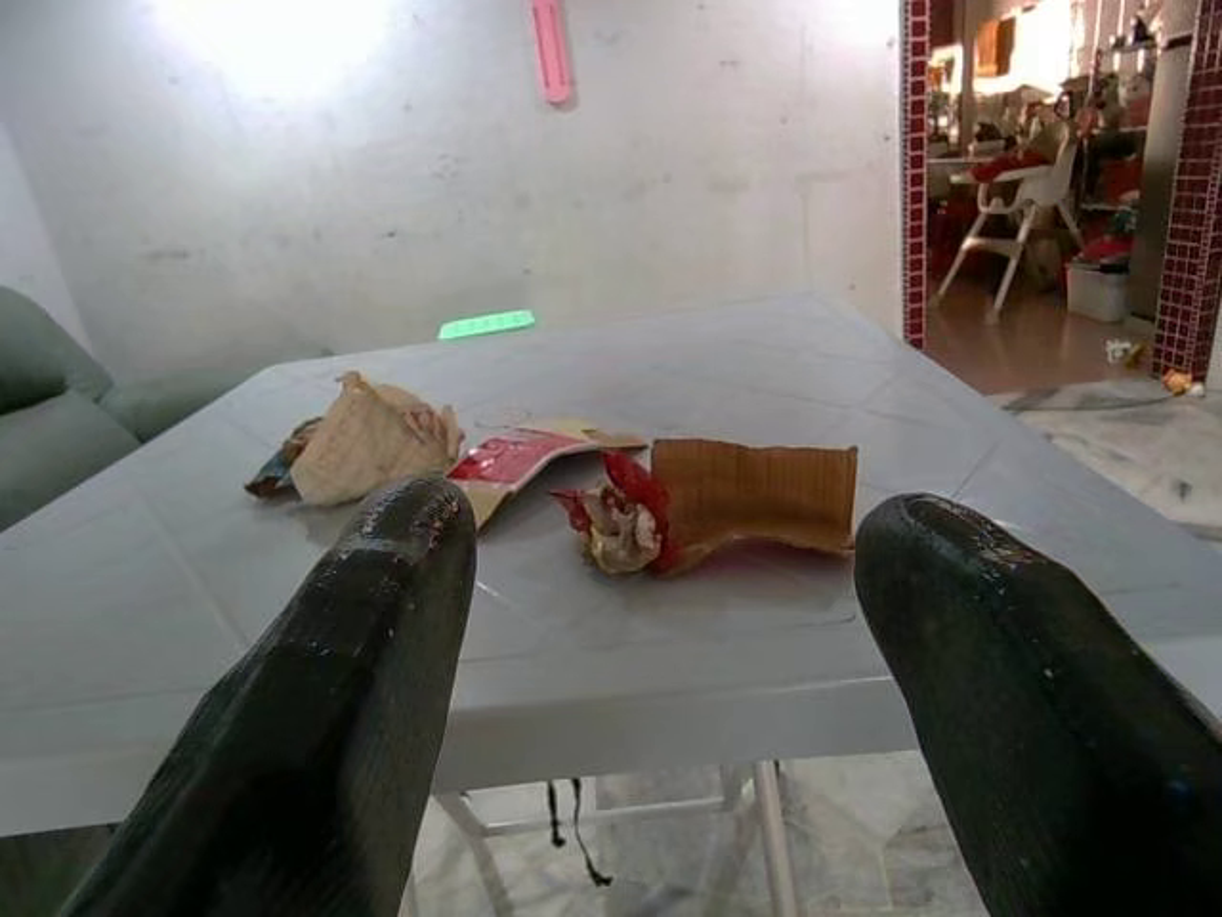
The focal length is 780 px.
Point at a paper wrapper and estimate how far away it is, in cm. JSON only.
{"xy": [732, 491], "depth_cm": 42.6}
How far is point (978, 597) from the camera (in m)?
0.075
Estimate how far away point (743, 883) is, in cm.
105.4
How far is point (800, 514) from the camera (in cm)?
41.6
